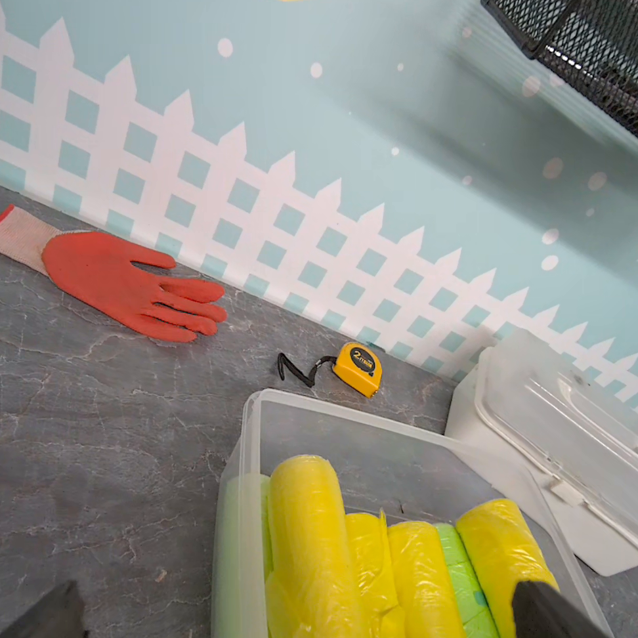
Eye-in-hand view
Seen from the camera, does the yellow tape measure at 355,365 appear farther or closer than the thin yellow roll at 499,543?
Answer:
farther
Horizontally in the photo, is the path from the yellow tape measure at 355,365 to the thin yellow roll at 499,543 to the right or to the left?
Answer:
right
On the screen, to get to the thin yellow roll at 499,543, which vertical direction does the yellow tape measure at 355,365 need to take?
Answer:
down
